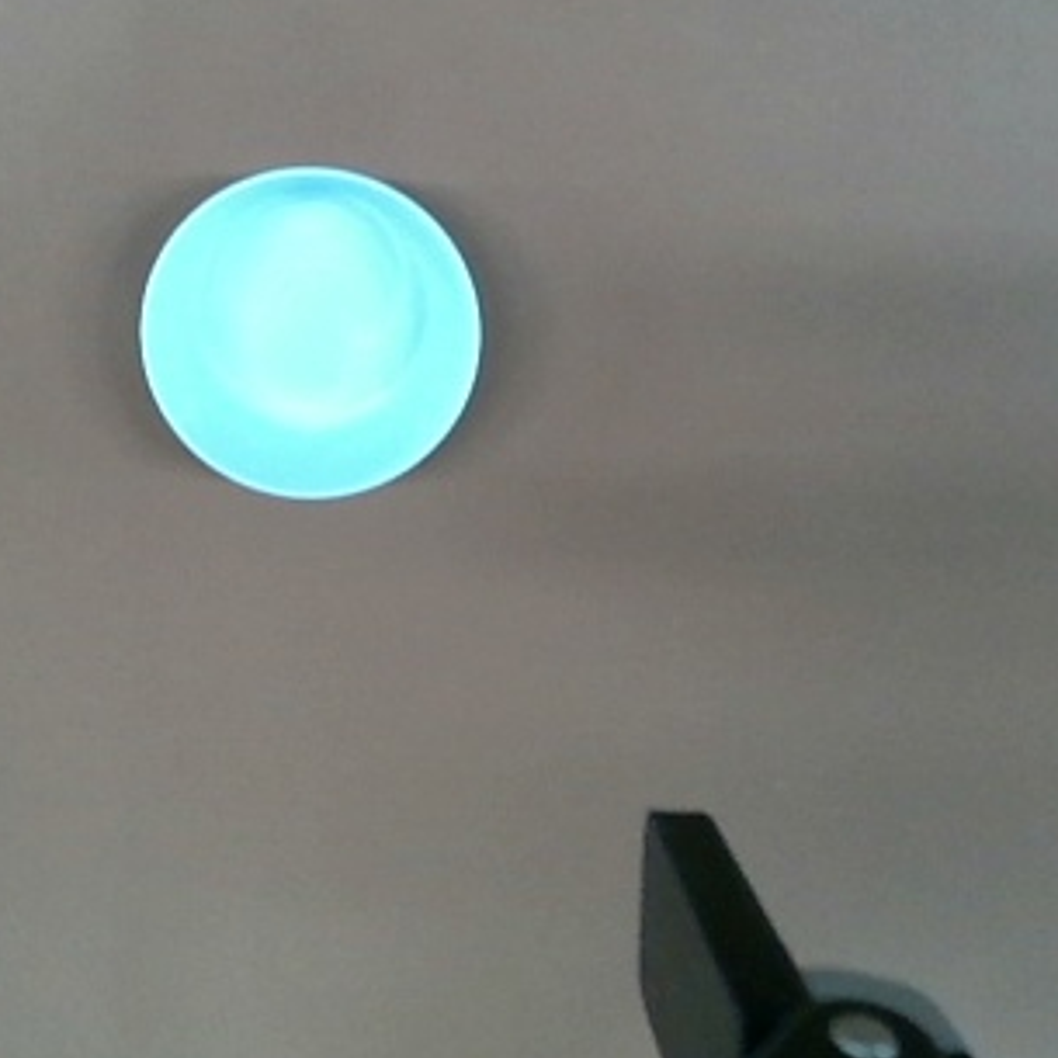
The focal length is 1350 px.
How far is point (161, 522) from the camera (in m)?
0.540
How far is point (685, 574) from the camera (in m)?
0.545
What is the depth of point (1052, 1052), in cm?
60.3
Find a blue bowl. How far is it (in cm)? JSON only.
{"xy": [310, 334], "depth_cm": 51.6}
